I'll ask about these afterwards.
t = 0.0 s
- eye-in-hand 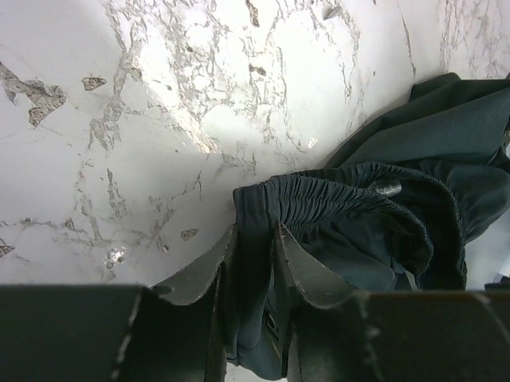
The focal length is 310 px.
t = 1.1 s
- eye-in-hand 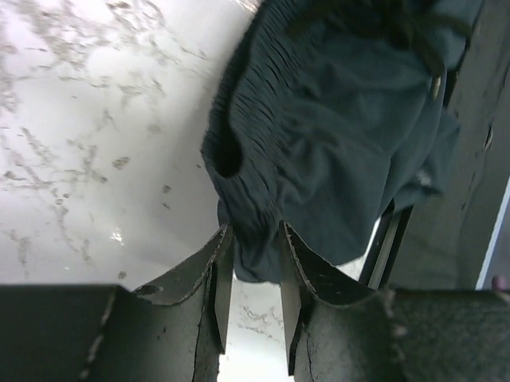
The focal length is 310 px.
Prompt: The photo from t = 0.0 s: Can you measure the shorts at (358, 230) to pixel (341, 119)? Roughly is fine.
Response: 0.09 m

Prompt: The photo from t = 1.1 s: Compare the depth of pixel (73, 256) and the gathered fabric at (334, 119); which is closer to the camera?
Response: pixel (73, 256)

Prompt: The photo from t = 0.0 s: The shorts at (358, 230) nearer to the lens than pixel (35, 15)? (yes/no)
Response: no

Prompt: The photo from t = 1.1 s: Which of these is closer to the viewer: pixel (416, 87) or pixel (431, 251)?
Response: pixel (416, 87)

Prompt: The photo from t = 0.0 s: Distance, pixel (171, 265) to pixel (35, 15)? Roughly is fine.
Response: 0.13 m

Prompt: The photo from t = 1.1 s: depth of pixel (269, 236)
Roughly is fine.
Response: 0.16 m

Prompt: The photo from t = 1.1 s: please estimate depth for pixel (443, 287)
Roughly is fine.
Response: 0.31 m

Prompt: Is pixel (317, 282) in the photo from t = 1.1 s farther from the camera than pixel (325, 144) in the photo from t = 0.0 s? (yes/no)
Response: no

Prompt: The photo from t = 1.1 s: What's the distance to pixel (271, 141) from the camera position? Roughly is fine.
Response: 0.23 m

